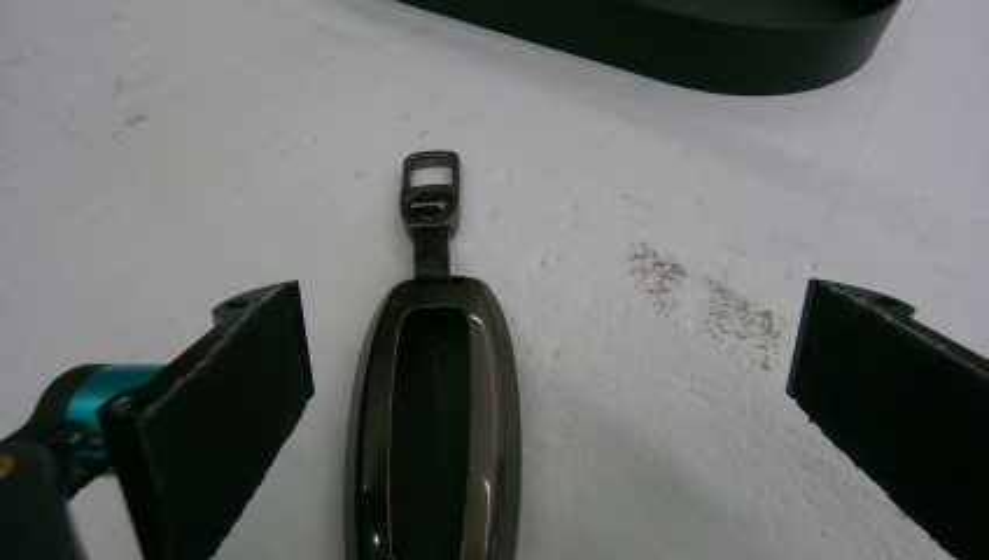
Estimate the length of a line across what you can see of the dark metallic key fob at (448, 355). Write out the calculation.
Physical span ~ 3.8 cm
Opposite edges: (362, 355), (511, 355)
Span in pixels = 511 - 362 = 149 px
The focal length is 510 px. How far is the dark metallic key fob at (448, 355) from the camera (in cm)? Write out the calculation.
Distance from the camera = focal length * physical span / span in pixels = 510 * 3.8 / 149 = 13.0 cm
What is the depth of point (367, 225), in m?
0.176
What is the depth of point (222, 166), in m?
0.196
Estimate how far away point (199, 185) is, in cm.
19.0
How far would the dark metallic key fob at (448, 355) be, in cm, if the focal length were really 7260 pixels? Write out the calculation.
Distance from the camera = focal length * physical span / span in pixels = 7260 * 3.8 / 149 = 185.2 cm
